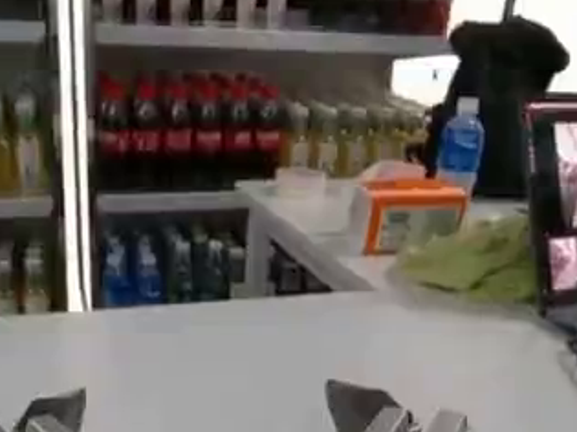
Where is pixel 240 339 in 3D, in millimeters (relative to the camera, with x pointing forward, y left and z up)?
(583, 47, -120)

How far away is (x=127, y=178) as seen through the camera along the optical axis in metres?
1.361

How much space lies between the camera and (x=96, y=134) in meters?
1.271

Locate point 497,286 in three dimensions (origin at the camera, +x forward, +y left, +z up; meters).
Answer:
(0.749, -0.241, -0.085)

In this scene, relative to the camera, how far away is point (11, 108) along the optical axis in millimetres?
1271

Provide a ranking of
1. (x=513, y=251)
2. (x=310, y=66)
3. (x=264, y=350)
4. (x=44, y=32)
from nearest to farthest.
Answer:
(x=264, y=350) → (x=513, y=251) → (x=44, y=32) → (x=310, y=66)

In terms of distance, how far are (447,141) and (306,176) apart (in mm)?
279

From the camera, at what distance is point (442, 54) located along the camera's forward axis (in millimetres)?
1615

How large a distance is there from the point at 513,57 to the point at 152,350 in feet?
3.651

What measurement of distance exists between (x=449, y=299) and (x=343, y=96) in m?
1.060

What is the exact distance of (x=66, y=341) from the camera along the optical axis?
1.775 feet

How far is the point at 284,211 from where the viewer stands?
1.072m

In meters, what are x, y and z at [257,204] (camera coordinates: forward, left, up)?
(1.138, 0.061, 0.021)

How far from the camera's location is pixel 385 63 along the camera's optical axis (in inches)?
74.67

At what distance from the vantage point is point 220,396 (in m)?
0.484

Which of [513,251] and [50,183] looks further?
[50,183]

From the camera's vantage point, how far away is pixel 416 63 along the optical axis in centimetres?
178.4

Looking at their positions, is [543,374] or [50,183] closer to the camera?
[543,374]

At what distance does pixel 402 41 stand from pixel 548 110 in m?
0.872

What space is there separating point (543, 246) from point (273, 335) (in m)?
0.322

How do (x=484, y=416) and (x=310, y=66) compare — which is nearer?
(x=484, y=416)

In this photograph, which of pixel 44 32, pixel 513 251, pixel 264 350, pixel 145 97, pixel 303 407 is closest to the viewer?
pixel 303 407

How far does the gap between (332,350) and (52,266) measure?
96.8 cm
